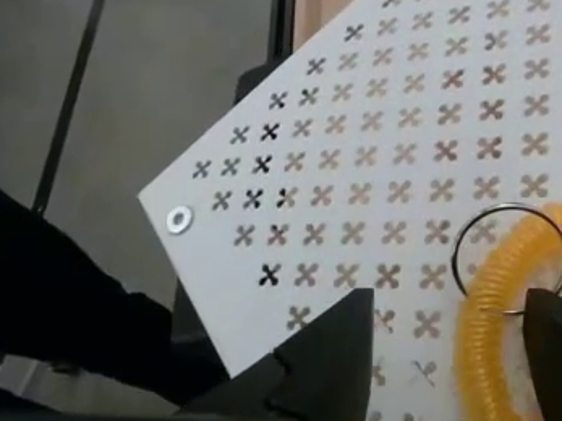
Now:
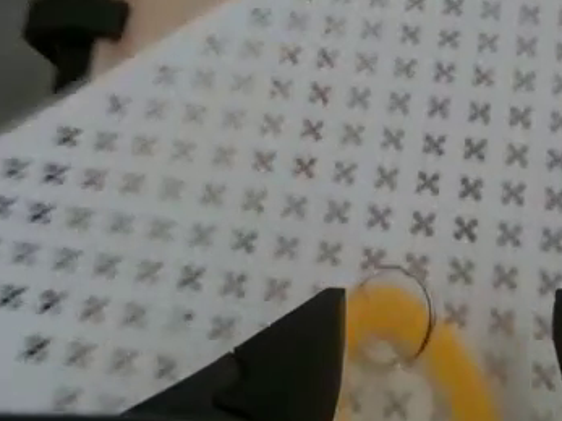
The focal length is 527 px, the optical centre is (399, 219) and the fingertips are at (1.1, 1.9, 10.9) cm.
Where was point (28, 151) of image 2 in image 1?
[245, 120]
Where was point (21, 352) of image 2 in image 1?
[258, 280]
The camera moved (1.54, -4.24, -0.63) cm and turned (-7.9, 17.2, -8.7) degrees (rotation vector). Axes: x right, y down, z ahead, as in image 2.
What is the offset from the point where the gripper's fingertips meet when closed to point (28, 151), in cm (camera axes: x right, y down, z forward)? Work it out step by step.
Same point in image 1: (245, 120)
Lens distortion: small
With the camera's turn undone = (245, 120) rotated by (7.9, -17.2, 8.7) degrees = (67, -20)
Shift in y = -20 - 151 = -171 px
Pixels from centre = -20 - 219 = -239 px
Depth = (focal length * move down - pixels from centre * move ahead) / shift = (527 * (-4.24) - (-239) * (-0.63)) / (-171) = (-2234.48 - 150.57) / (-171) = -2385.05 / (-171) = 13.9 cm
Right of the camera = (x - centre x) * depth / focal length = (28 - 399) * 13.9 / 527 = -9.8 cm
Down from the camera = (y - centre y) * depth / focal length = (151 - 219) * 13.9 / 527 = -1.8 cm
From the fingertips = (right, down, depth) - fingertips = (-9.8, -1.8, 13.9) - (1.1, 1.9, 10.9) = (-10.9, -3.7, 3.0) cm
Between the fingers? no
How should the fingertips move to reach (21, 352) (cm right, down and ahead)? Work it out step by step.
Same point in image 1: (258, 280)
Lens distortion: small
With the camera's turn undone = (258, 280) rotated by (7.9, -17.2, 8.7) degrees = (66, 172)
Shift in y = 172 - 352 = -180 px
Pixels from centre = 172 - 219 = -47 px
Depth = (focal length * move down - pixels from centre * move ahead) / shift = (527 * (-4.24) - (-47) * (-0.63)) / (-180) = (-2234.48 - 29.61) / (-180) = -2264.09 / (-180) = 12.6 cm
Right of the camera ~ -9.2 cm
Down from the camera ~ 3.2 cm
From the fingertips = (right, down, depth) - fingertips = (-9.2, 3.2, 12.6) - (1.1, 1.9, 10.9) = (-10.3, 1.3, 1.7) cm
Between the fingers? no
